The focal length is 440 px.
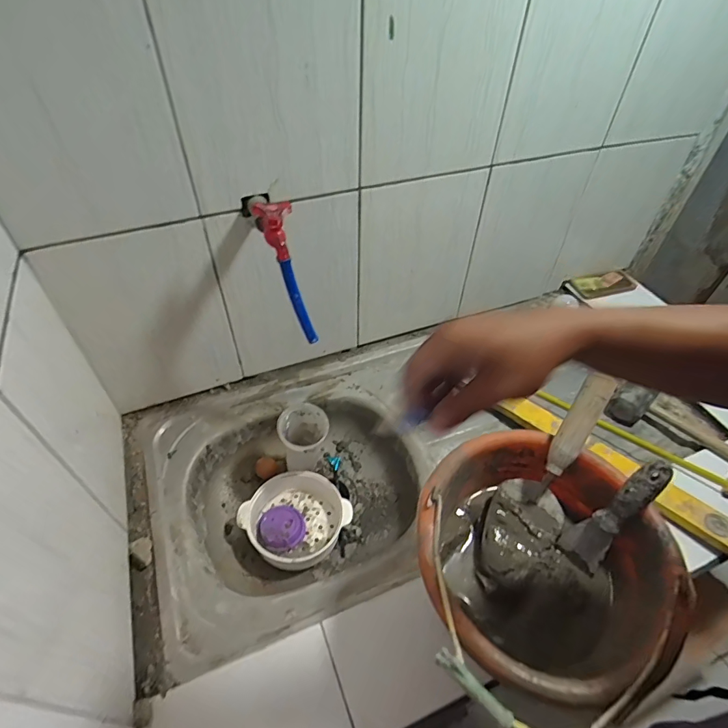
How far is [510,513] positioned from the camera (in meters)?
0.58

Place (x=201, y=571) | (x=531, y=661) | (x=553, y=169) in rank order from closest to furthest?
1. (x=531, y=661)
2. (x=201, y=571)
3. (x=553, y=169)

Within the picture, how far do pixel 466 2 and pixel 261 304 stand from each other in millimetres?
529

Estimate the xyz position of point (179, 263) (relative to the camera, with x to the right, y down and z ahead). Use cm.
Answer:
(-28.8, -15.7, 68.5)

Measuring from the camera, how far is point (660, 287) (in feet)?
6.63

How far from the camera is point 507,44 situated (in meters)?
0.62

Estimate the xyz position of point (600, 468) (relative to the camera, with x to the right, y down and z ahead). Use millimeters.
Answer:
(295, 131, 557)

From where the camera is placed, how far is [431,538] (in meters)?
0.49

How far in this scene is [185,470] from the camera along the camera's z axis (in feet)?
2.60

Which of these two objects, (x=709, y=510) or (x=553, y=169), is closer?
(x=709, y=510)

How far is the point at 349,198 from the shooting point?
0.72m

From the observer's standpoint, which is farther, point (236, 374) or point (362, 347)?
point (362, 347)

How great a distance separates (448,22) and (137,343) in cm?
67.2

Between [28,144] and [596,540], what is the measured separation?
2.723ft

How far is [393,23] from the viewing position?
1.875ft

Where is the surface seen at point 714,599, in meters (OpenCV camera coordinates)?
(0.767, 0.516, 0.976)

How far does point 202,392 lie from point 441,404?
2.262 feet

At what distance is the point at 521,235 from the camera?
104.5 cm

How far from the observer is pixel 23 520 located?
1.346 ft

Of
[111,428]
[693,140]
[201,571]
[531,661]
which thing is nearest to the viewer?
[531,661]

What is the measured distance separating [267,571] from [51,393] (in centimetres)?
45.8

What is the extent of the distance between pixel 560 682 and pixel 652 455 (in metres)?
0.54

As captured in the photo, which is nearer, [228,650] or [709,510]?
[228,650]
